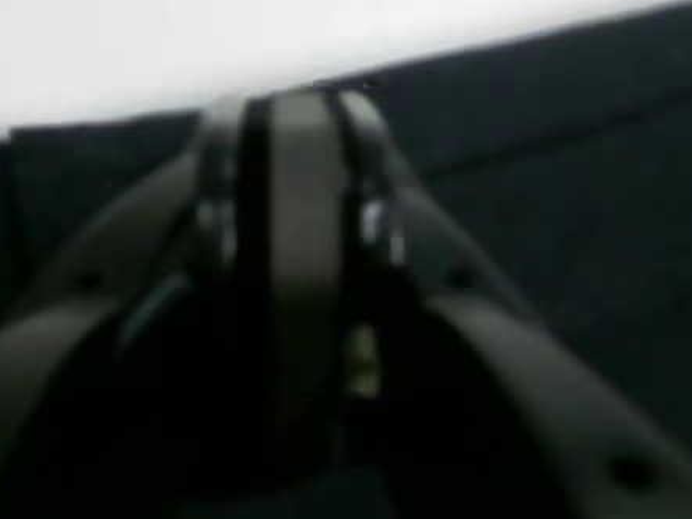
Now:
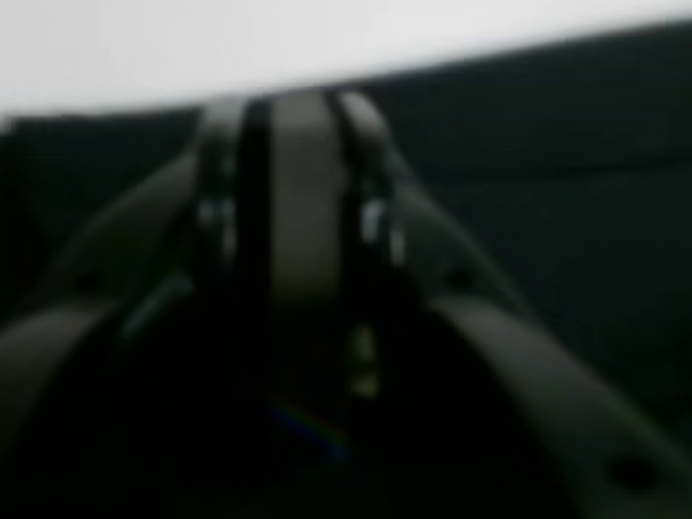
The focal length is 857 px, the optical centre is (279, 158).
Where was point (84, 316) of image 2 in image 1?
on the gripper
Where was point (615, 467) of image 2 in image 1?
on the gripper
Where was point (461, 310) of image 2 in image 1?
on the gripper
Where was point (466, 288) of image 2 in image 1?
on the gripper
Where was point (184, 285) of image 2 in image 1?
on the gripper
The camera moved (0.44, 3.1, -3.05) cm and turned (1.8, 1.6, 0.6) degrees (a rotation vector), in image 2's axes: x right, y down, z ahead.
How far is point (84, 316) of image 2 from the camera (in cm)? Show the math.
Match in image 1: it moves with the camera, so can't triangulate
Depth ≈ 8.1 cm
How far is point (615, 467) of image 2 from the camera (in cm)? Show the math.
Match in image 1: it moves with the camera, so can't triangulate
Depth ≈ 6.4 cm
